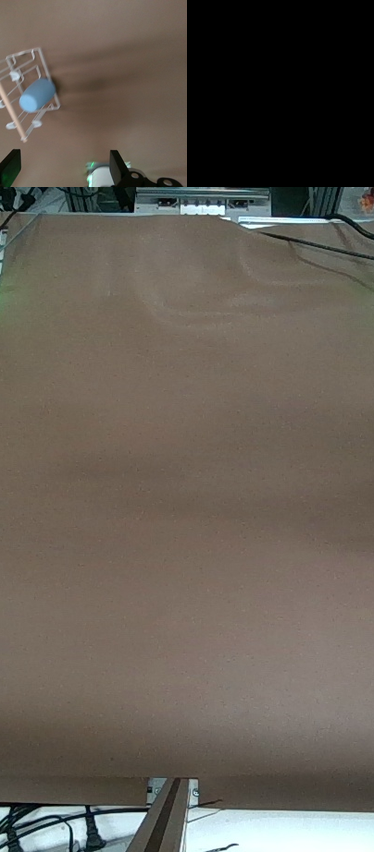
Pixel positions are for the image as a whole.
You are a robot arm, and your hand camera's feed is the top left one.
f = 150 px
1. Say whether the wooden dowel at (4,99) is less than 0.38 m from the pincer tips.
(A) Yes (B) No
A
